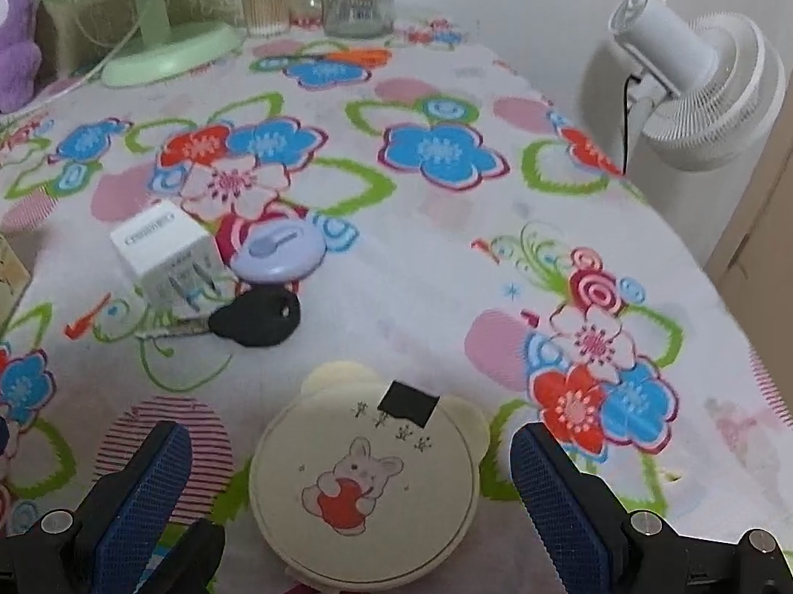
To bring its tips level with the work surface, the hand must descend 2.5 cm.
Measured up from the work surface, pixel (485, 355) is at 0.0 cm.
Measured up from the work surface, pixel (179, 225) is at 2.4 cm.
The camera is 14.7 cm above the work surface.
